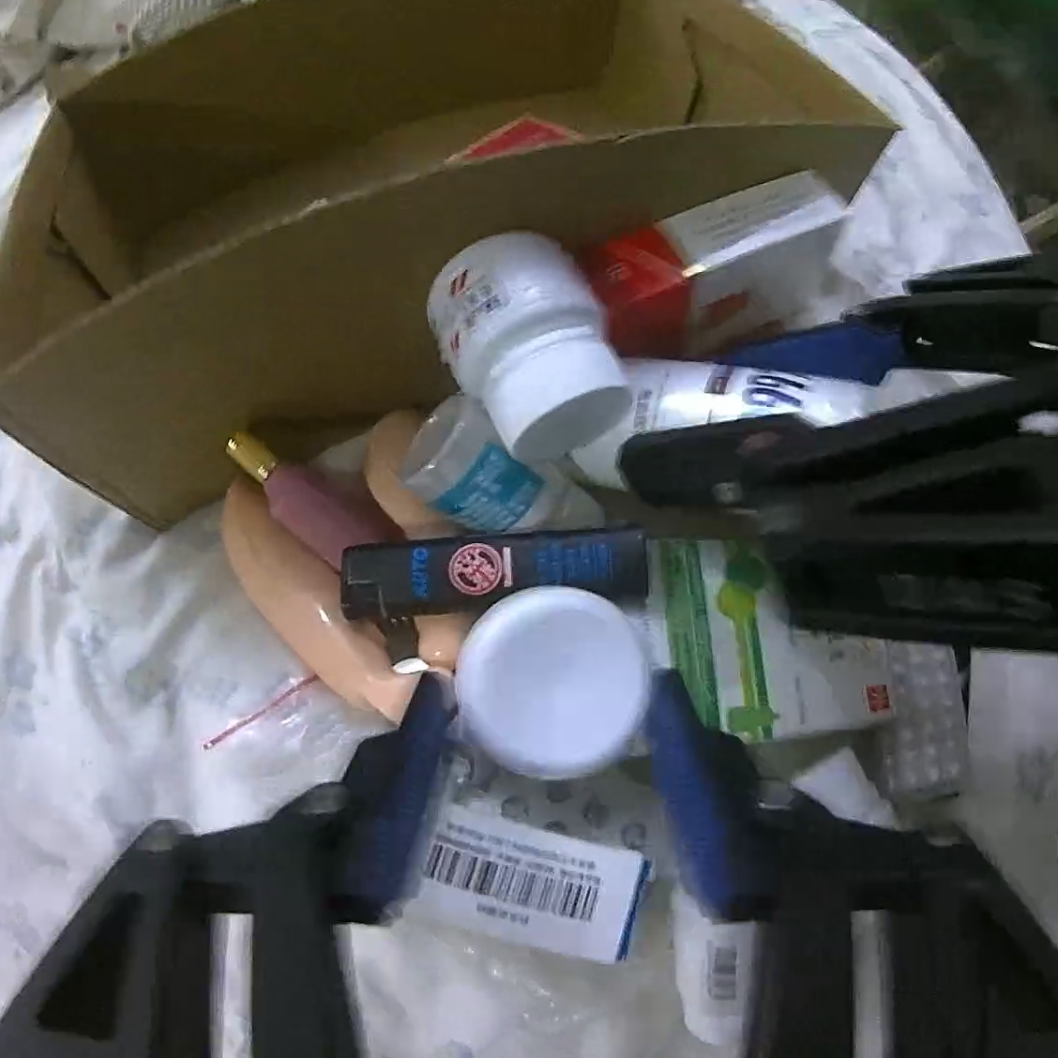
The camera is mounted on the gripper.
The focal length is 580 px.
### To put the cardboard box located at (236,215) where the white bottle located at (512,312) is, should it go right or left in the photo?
right

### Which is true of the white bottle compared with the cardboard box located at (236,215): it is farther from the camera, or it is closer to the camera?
closer

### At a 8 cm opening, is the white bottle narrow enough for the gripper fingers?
yes

